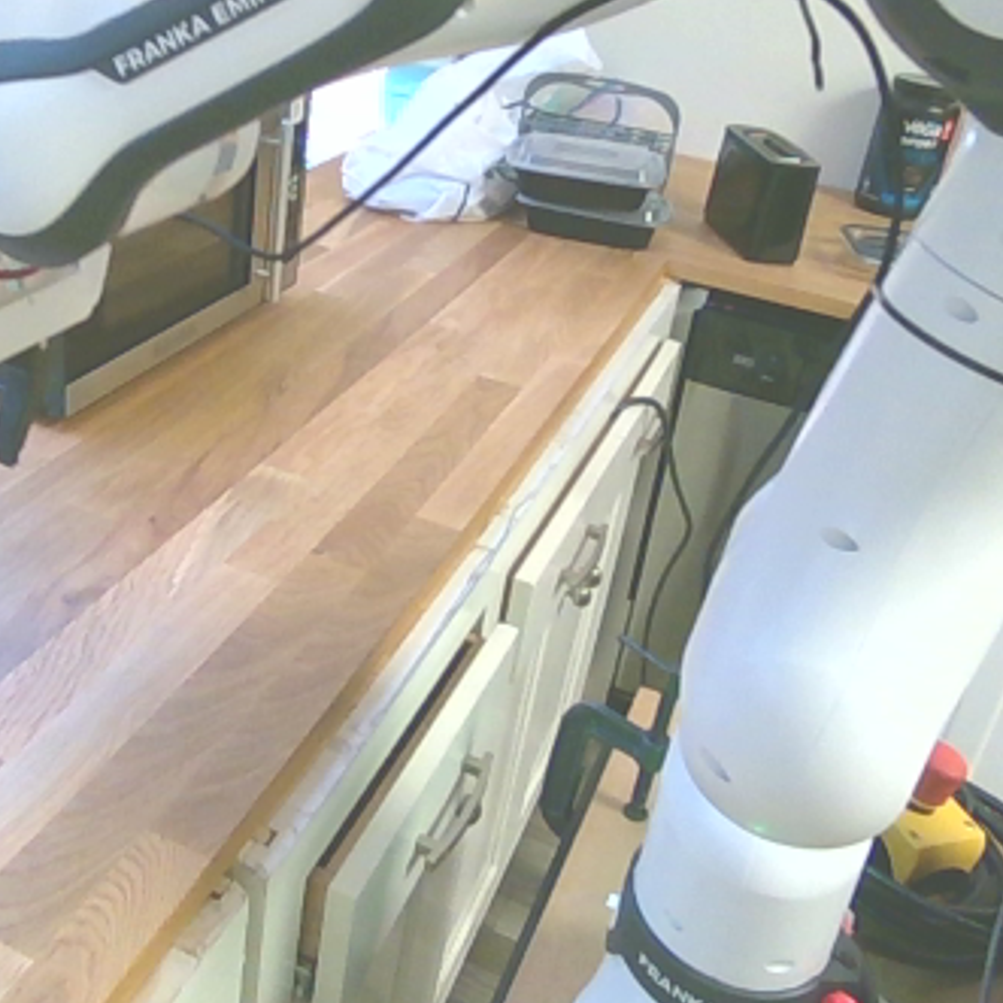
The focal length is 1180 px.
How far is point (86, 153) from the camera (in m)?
0.49
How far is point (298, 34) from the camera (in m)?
0.46
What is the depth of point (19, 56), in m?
0.49
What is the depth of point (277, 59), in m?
0.46
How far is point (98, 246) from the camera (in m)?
0.52
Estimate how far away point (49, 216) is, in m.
0.50
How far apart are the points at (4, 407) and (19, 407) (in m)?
0.01
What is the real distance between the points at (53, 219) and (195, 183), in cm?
8.9
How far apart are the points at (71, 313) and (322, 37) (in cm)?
35.3
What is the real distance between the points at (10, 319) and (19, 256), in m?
0.18
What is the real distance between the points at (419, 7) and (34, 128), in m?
0.17
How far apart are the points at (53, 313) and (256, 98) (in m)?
0.31
